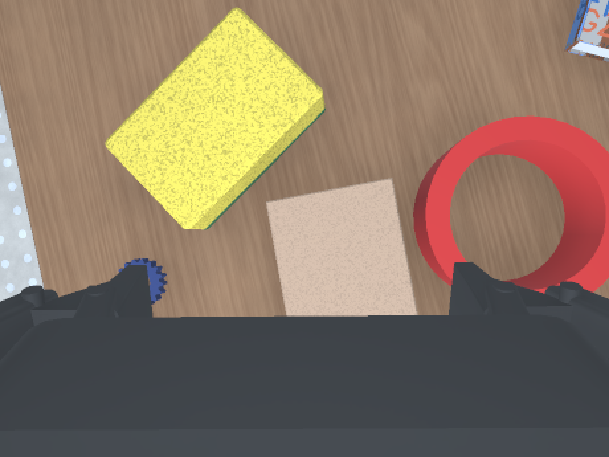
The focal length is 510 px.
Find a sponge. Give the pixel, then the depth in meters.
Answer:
(217, 122), 0.280 meters

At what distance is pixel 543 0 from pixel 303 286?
8.77 inches

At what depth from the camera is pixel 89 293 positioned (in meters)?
0.113

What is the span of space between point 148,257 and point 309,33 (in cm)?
17.4

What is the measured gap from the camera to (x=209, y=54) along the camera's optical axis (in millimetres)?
281

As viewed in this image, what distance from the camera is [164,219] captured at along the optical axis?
0.324 meters

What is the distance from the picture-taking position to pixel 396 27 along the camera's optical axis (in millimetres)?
313

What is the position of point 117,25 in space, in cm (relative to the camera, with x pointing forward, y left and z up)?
(32.8, 12.2, 13.2)

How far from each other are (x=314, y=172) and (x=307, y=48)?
0.078 m

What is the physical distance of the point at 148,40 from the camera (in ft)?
1.069

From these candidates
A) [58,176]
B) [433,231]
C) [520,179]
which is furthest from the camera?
[58,176]

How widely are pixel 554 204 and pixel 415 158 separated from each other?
3.38 inches

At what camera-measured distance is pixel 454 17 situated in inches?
12.22

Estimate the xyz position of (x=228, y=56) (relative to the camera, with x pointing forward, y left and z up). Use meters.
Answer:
(0.280, 0.042, 0.095)

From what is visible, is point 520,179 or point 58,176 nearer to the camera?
point 520,179

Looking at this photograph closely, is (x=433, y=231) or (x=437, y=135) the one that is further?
(x=437, y=135)

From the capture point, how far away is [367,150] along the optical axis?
314 mm

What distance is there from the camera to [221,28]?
28.1 cm

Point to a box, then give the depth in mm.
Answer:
[342,252], 271 mm
